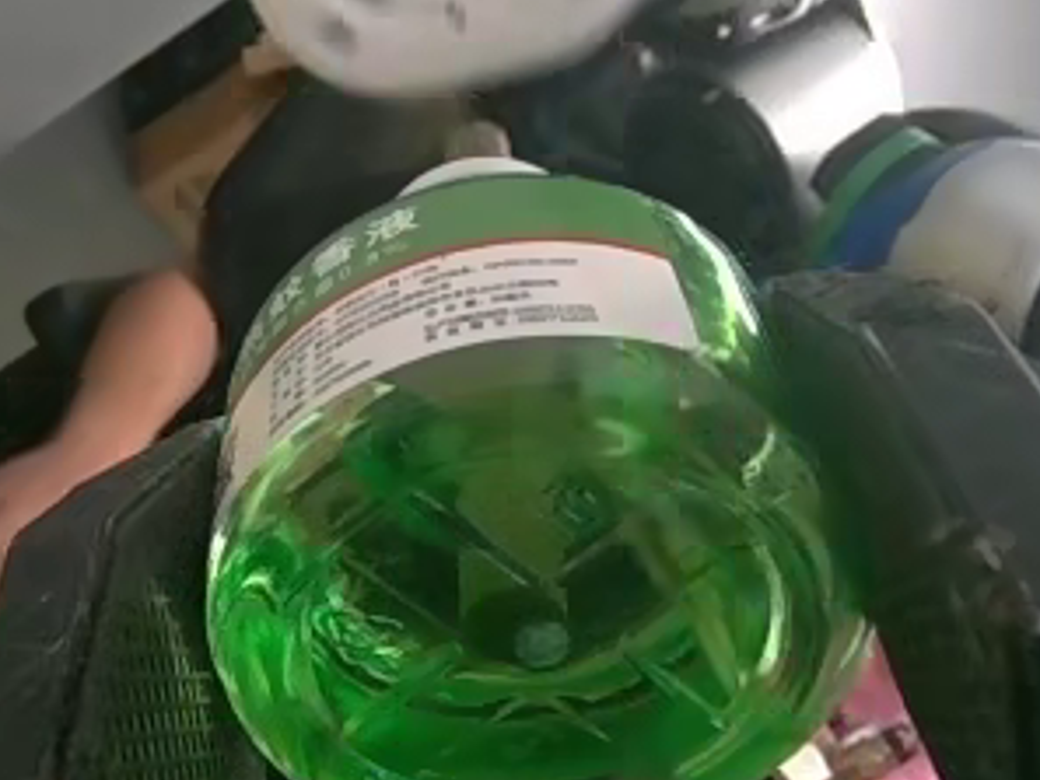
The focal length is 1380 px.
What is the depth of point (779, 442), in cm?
8.4
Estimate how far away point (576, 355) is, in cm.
8.3
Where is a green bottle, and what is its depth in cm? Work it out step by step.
Location: (534, 610)
Edge pixels: (211, 616), (779, 418)
Size in the image = √((779 − 211)² + (616 − 418)²) = 602 px
Physical size ≈ 3.7 cm
Depth = focal length × physical size ÷ size in the image = 1380 × 3.7 ÷ 602 = 8.5 cm
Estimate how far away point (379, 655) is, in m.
0.094
